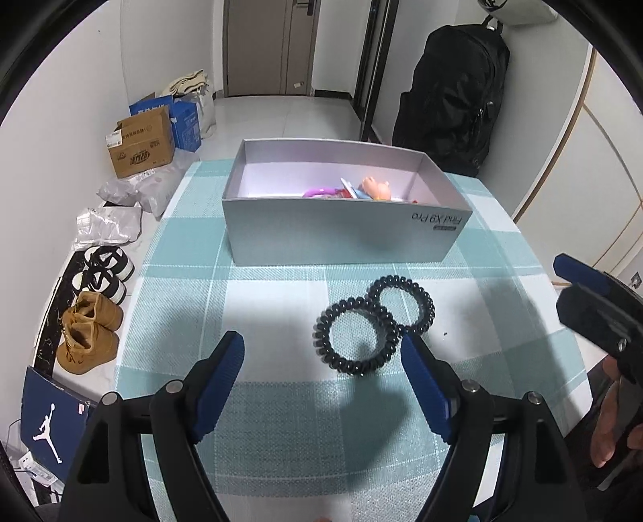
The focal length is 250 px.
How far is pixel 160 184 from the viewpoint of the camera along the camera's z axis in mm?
737

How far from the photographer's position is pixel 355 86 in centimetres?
177.6

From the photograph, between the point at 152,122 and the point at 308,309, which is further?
the point at 152,122

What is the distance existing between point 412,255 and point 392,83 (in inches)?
48.40

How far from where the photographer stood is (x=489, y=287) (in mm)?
197

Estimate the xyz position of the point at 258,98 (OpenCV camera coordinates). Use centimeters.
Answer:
(-57.4, -161.1, 179.9)

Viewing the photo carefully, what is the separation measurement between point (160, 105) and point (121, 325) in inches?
37.26

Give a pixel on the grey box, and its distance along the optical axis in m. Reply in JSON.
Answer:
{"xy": [345, 237], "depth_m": 0.171}

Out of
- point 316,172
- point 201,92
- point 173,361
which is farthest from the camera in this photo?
point 201,92

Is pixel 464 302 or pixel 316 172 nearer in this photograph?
pixel 464 302

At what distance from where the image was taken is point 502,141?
14.69 inches

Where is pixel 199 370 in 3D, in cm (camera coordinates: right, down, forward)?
(-4.4, 3.5, 7.7)

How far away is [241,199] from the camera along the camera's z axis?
5.32 inches

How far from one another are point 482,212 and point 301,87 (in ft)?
7.650

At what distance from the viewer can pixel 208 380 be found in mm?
72

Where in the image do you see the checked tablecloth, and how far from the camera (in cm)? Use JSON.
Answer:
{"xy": [281, 402], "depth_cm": 12.8}

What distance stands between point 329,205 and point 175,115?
1.151 meters

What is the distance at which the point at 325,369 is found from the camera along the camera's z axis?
0.470ft

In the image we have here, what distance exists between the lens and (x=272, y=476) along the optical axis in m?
0.099
